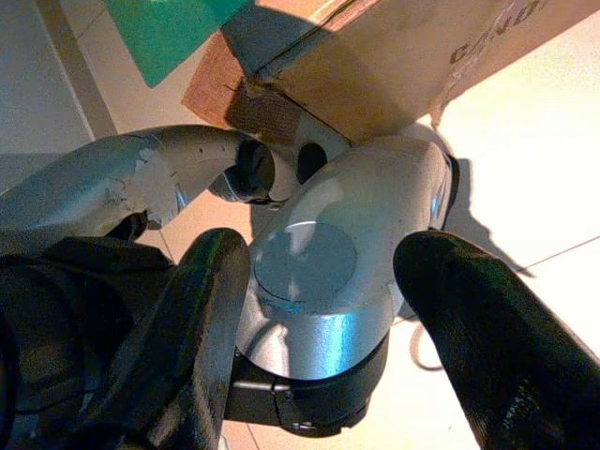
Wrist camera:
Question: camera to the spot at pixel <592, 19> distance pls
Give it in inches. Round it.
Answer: 22

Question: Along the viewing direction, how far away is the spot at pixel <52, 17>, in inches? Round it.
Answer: 39

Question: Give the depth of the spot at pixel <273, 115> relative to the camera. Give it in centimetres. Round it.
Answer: 72

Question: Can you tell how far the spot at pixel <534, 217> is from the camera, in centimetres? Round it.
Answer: 59

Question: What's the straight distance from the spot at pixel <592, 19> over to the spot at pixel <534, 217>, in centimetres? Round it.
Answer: 30

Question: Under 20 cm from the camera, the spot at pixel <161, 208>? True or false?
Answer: False

